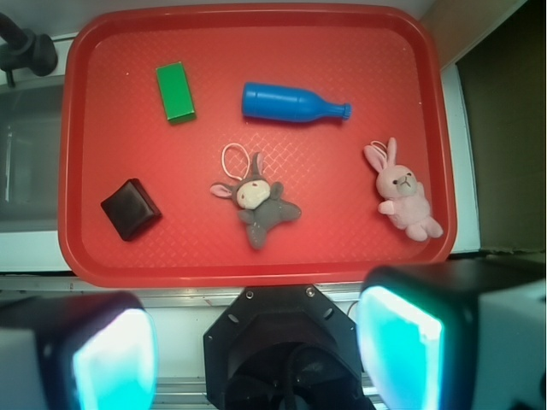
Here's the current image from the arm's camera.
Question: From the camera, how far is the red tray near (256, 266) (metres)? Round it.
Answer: It's 0.29 metres away.

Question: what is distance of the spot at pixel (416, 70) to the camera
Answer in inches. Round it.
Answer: Somewhere near 13 inches.

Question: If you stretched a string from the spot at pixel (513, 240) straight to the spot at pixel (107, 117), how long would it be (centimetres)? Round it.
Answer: Roughly 46 centimetres.

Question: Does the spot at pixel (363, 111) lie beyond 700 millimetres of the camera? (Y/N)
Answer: N.

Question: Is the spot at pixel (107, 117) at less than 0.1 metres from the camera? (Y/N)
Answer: N.

